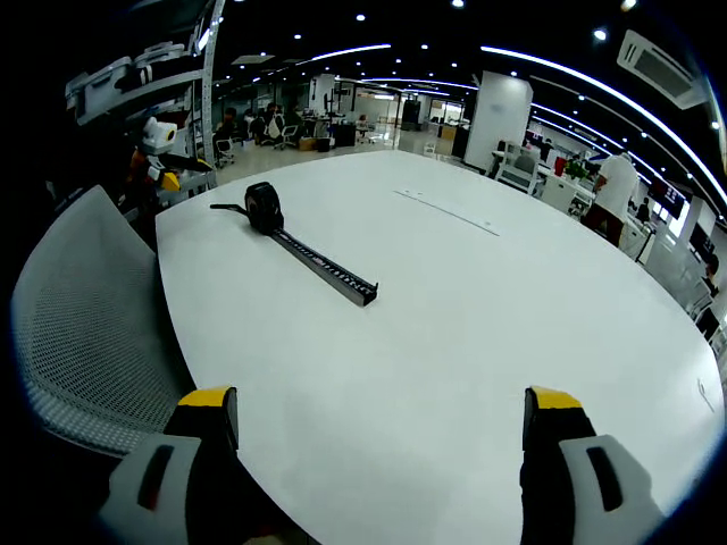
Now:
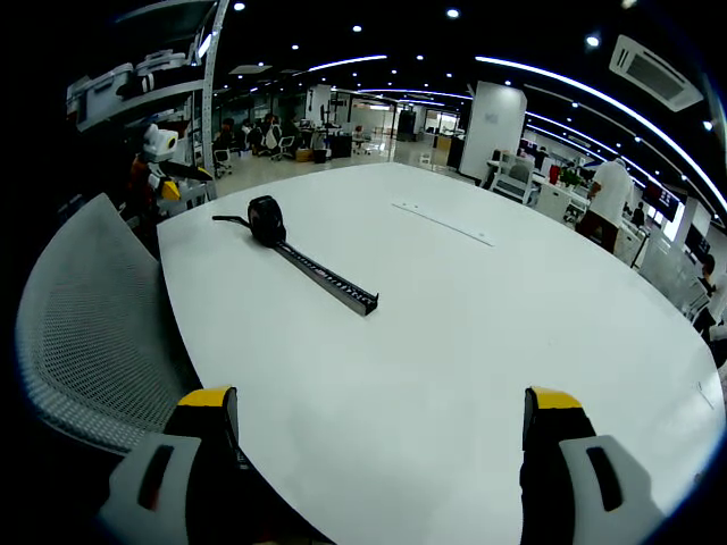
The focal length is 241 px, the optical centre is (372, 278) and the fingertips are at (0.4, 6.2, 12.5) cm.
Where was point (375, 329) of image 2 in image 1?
[374, 321]
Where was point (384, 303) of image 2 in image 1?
[384, 293]
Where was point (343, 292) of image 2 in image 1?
[341, 281]
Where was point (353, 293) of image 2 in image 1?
[351, 282]
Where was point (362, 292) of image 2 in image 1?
[361, 281]
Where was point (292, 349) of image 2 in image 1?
[287, 342]
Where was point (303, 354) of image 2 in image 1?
[299, 348]
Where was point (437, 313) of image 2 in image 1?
[440, 305]
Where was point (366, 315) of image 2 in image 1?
[365, 305]
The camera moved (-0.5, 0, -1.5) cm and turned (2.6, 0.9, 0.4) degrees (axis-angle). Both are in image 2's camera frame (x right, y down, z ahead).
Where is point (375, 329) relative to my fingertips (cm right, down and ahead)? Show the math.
Match in image 1: (374, 321)
Lens distortion: small
Without the rotation = (374, 321) rotated by (-2.6, -0.9, -0.4) degrees = (371, 332)
Shift in x = 371 - 375 = -4 px, too small to triangulate
Estimated depth ≈ 29.7 cm
Right of the camera = (x - centre x) * depth / focal length = (375 - 372) * 29.7 / 241 = 0.4 cm
Down from the camera = (y - centre y) * depth / focal length = (329 - 278) * 29.7 / 241 = 6.3 cm
Offset = (right, down, depth) - fingertips = (0.4, 6.3, 29.7) - (0.4, 6.2, 12.5) = (0.0, 0.1, 17.2) cm
Would closing now pinch that exact spot? no
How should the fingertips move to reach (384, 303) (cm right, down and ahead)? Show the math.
Match in image 1: (384, 293)
Lens distortion: small
Without the rotation = (384, 293) rotated by (-2.6, -0.9, -0.4) degrees = (380, 304)
Shift in x = 380 - 384 = -4 px, too small to triangulate
Estimated depth ≈ 33.6 cm
Right of the camera = (x - centre x) * depth / focal length = (384 - 372) * 33.6 / 241 = 1.7 cm
Down from the camera = (y - centre y) * depth / focal length = (303 - 278) * 33.6 / 241 = 3.5 cm
Offset = (right, down, depth) - fingertips = (1.7, 3.5, 33.6) - (0.4, 6.2, 12.5) = (1.3, -2.7, 21.1) cm
Would closing now pinch that exact spot? no
